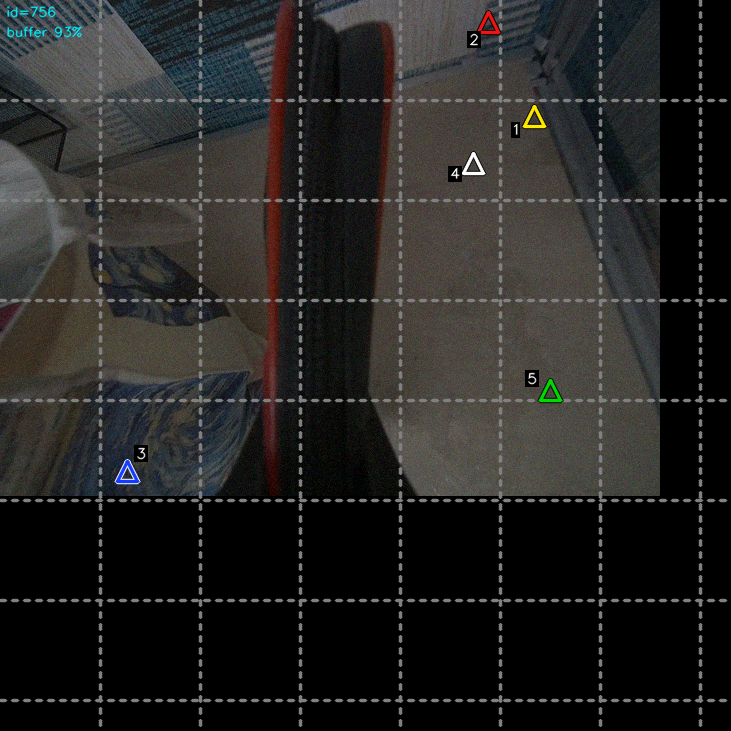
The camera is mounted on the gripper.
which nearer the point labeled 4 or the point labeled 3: the point labeled 3
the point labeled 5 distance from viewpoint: 27.9 centimetres
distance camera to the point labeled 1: 36.4 centimetres
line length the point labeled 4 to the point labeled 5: 24.1 centimetres
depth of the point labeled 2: 39.4 centimetres
